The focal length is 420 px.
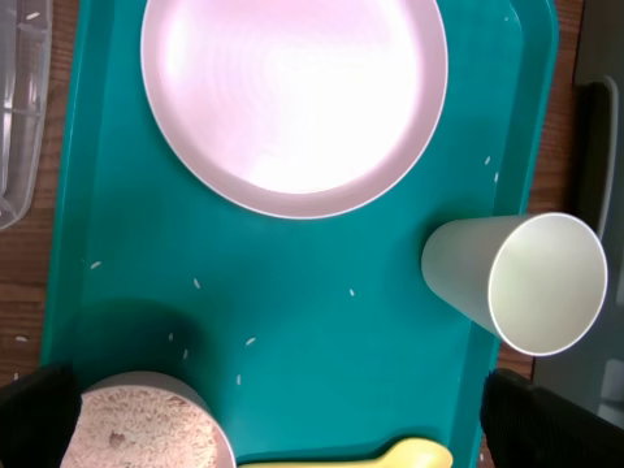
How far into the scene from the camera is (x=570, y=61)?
324mm

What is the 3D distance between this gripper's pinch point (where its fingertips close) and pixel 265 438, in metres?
0.223

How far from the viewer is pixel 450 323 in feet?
1.042

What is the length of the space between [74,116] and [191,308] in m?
0.134

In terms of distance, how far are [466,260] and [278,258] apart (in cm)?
11.4

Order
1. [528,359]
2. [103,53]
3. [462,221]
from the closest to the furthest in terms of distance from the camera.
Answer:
[103,53] → [462,221] → [528,359]

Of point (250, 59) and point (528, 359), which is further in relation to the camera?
point (528, 359)

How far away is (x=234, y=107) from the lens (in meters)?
0.258

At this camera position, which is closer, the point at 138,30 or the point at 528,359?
the point at 138,30

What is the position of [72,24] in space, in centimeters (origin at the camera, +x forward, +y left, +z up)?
(23.4, 13.9, 12.2)

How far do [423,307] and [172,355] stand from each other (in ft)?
0.581

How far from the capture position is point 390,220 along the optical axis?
297mm

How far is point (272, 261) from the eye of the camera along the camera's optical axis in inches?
10.94

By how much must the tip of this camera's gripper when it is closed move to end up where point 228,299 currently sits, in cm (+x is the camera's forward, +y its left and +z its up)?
(17.8, 4.7, -0.9)

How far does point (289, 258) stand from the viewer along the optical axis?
0.281m

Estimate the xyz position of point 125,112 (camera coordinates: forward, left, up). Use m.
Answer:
(0.246, 0.112, 0.073)

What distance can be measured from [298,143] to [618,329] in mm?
240

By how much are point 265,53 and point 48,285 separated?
0.190m

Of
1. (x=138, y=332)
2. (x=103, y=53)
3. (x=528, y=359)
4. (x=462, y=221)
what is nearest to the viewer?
(x=103, y=53)

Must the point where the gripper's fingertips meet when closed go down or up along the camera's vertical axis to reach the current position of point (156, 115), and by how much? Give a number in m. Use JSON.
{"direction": "up", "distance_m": 0.101}

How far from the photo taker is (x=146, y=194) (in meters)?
0.254

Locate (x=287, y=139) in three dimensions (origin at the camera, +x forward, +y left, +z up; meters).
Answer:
(0.269, 0.016, 0.060)

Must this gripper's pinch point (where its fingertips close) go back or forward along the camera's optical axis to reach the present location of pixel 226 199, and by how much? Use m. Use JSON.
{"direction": "forward", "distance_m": 0.172}

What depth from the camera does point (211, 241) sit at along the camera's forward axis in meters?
0.267

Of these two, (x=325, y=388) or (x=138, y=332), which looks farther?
(x=325, y=388)

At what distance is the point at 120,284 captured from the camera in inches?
10.03

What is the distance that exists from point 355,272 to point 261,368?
3.59 inches
